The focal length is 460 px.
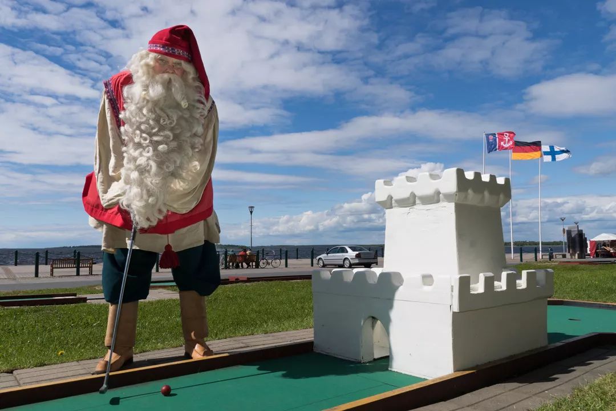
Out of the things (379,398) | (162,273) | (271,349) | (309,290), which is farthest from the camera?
(162,273)

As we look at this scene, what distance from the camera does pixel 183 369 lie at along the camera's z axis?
392 cm

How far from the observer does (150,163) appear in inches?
150

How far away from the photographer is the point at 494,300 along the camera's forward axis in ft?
13.1

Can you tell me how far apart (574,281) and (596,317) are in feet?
19.5

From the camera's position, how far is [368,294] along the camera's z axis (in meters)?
4.28

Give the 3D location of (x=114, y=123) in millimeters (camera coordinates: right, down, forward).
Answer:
(-1726, -734, 4113)

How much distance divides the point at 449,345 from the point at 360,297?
981 millimetres

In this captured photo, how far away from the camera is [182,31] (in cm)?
405

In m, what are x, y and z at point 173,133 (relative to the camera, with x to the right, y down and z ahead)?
(-1.15, -0.62, 3.95)

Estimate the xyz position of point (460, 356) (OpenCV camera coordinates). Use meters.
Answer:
(1.22, 1.20, 3.68)

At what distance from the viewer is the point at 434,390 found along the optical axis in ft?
10.8

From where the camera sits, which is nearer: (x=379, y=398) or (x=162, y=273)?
(x=379, y=398)

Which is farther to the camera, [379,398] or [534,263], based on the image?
[534,263]

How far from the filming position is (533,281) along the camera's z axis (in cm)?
453

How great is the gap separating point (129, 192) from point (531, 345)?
4003mm

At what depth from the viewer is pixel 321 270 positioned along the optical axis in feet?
15.9

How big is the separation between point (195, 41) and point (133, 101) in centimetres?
77

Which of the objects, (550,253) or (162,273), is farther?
(550,253)

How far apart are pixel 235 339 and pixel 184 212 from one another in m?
2.61

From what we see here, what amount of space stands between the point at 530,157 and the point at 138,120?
29.4 metres

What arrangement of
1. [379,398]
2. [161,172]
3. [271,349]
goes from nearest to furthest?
[379,398] < [161,172] < [271,349]

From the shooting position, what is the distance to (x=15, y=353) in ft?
17.3
